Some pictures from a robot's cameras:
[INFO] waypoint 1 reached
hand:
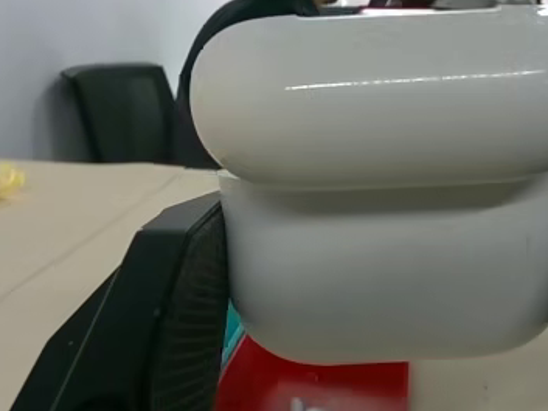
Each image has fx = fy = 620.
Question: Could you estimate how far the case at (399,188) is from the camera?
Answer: 8.2 cm.

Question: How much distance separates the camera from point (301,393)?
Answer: 29.8 cm.

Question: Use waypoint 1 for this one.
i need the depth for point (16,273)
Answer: 48.3 cm.

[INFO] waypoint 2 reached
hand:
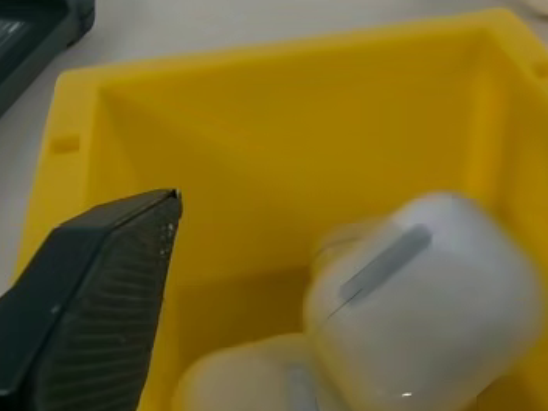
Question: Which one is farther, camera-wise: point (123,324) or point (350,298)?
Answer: Point (350,298).

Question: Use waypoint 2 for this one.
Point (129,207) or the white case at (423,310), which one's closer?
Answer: Point (129,207).

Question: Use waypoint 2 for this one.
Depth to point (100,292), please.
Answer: 7.1 cm.

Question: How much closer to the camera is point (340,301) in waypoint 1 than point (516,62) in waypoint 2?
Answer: 7.0 cm.

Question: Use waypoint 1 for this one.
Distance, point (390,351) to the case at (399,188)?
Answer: 2.5 cm.

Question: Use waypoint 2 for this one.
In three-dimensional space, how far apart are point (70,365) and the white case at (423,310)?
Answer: 10.2 cm.

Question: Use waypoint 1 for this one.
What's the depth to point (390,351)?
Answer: 9.0 cm.

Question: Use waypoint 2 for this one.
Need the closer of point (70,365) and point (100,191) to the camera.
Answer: Point (70,365).

